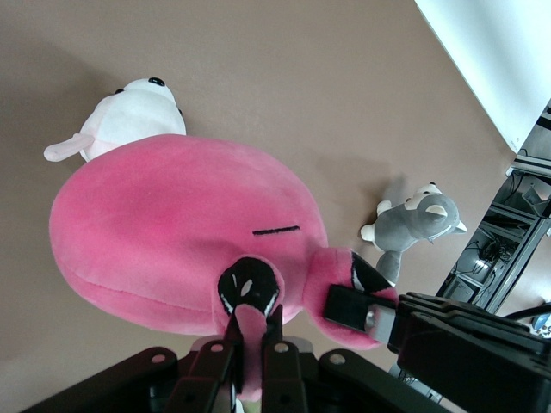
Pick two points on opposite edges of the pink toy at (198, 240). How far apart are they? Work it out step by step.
True size ~ 19.6 cm
Edge pixels: (82, 167), (369, 348)
Size in pixels = sqrt((369 - 82)**2 + (348 - 167)**2) = 339 px
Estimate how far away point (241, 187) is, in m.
0.184
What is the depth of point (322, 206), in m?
0.705
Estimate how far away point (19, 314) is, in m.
0.474
